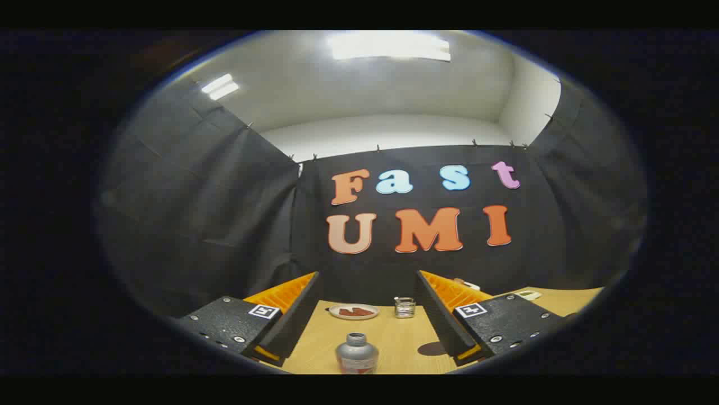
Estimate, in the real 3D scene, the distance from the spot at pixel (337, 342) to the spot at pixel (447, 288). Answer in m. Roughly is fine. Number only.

0.54

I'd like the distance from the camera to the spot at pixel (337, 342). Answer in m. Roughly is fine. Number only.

0.42

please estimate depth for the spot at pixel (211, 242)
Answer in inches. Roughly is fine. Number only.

26

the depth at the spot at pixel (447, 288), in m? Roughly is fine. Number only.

0.11

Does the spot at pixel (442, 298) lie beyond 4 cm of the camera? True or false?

True

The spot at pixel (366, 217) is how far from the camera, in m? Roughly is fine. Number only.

1.13

